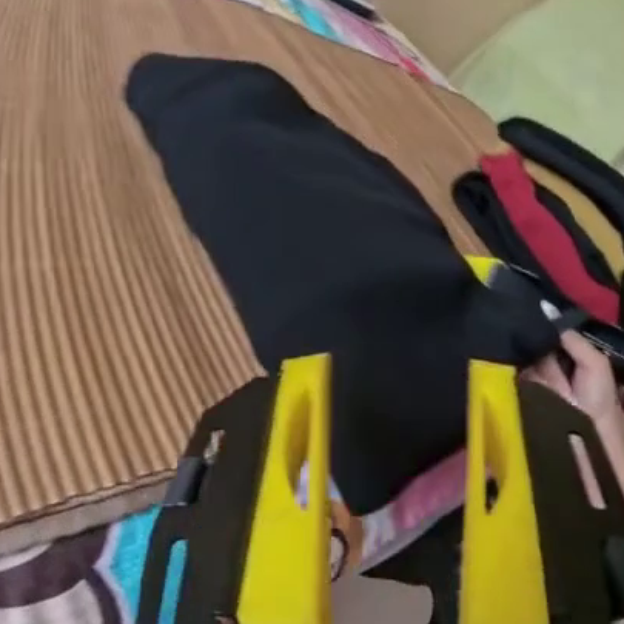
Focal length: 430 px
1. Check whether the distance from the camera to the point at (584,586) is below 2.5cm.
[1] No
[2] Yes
[1]
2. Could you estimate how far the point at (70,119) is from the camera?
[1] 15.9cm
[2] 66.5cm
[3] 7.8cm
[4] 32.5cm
[4]
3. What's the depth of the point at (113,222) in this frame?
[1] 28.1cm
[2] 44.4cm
[1]
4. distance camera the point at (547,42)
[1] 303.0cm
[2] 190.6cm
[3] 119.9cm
[2]
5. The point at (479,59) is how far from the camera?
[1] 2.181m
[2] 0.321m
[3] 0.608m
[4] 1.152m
[1]
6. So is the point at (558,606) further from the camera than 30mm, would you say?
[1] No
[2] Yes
[2]
